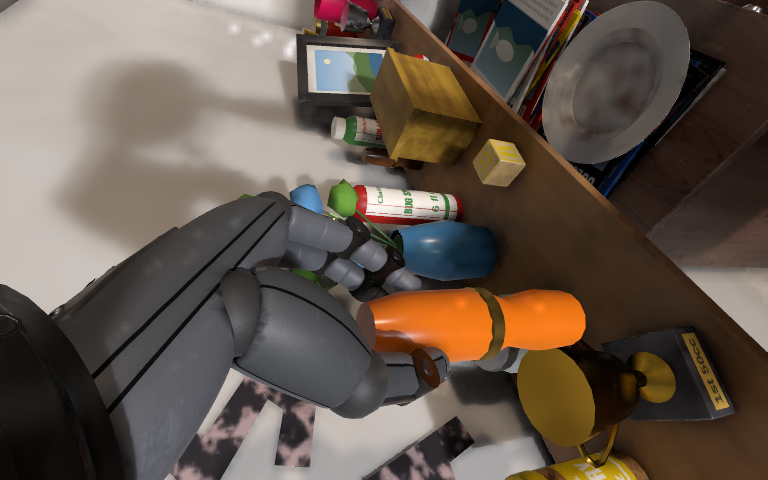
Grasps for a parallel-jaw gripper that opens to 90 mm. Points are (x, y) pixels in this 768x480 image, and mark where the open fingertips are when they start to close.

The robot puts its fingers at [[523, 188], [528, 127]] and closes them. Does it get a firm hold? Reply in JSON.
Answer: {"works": false, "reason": "slips"}

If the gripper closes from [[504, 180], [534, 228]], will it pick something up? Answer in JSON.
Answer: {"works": false, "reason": "finger_hits_object"}

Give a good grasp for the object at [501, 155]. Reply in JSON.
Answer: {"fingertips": [[503, 200], [509, 128]]}

